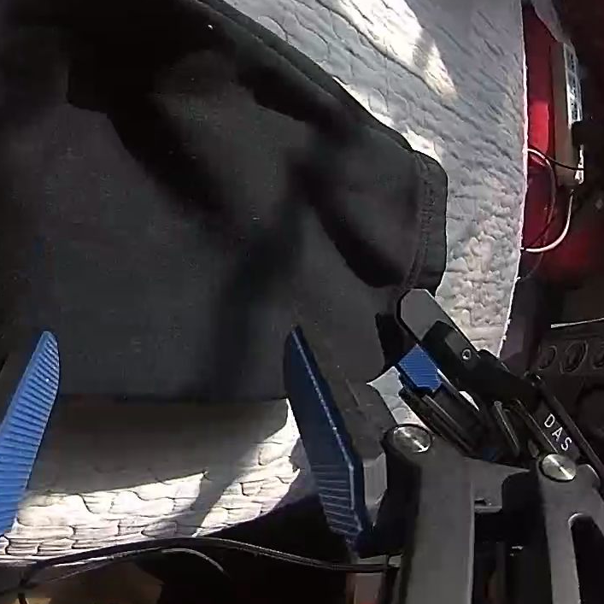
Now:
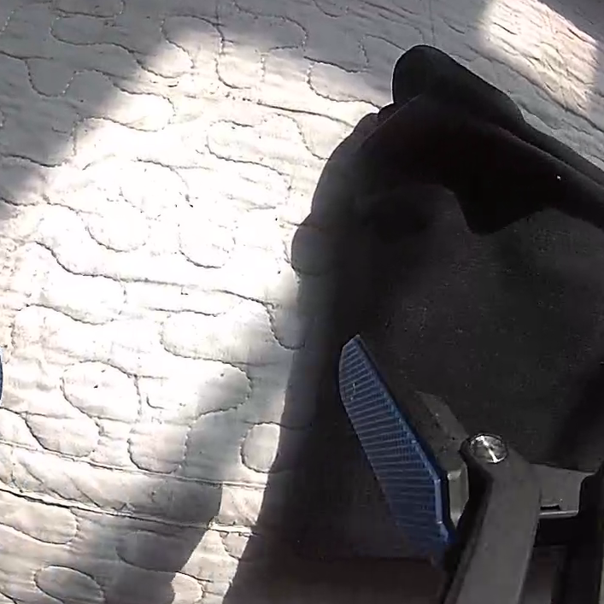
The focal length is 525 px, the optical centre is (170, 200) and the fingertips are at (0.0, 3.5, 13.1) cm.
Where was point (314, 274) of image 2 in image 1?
out of view
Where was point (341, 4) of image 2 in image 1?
out of view
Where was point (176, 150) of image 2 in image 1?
out of view
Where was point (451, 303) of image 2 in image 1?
[76, 147]
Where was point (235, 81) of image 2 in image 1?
out of view
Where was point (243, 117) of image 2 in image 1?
out of view
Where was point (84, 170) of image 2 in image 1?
out of view
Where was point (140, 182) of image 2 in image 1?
out of view
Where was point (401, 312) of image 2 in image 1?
[17, 152]
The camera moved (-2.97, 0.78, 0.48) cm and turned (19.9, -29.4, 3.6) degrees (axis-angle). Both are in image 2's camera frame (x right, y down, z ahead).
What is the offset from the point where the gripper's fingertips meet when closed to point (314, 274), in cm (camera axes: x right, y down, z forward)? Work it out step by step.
Same point in image 1: out of view, so can't triangulate
Depth ~ 15.6 cm
Right of the camera ~ 4.4 cm
Down from the camera ~ 2.3 cm
From the fingertips = (right, down, depth) - fingertips = (4.4, 2.3, 15.6) - (0.0, 3.5, 13.1) = (4.4, -1.2, 2.5) cm
Would the fingertips close on that exact spot? no
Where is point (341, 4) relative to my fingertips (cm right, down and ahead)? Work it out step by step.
Same point in image 1: out of view, so can't triangulate
Depth ~ 21.3 cm
Right of the camera ~ 7.6 cm
Down from the camera ~ -8.7 cm
From the fingertips = (right, down, depth) - fingertips = (7.6, -8.7, 21.3) - (0.0, 3.5, 13.1) = (7.6, -12.2, 8.2) cm
Would the fingertips close on that exact spot? no
